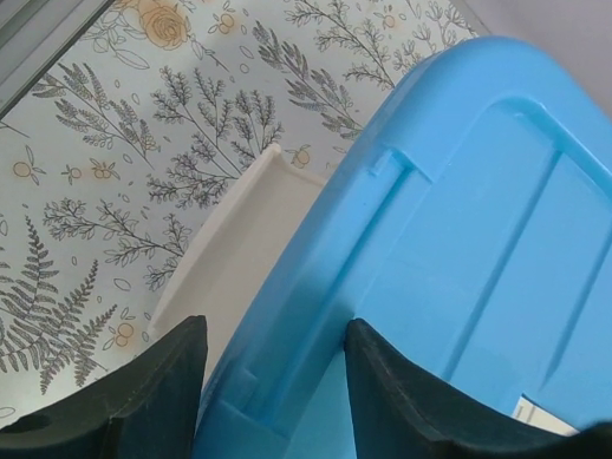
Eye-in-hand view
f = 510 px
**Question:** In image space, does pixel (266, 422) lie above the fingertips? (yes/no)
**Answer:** No

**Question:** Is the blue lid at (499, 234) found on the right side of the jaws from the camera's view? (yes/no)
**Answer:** Yes

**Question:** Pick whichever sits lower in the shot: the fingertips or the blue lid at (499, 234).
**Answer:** The fingertips

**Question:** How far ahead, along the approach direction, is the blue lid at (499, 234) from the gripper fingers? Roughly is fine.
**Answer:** 4 cm

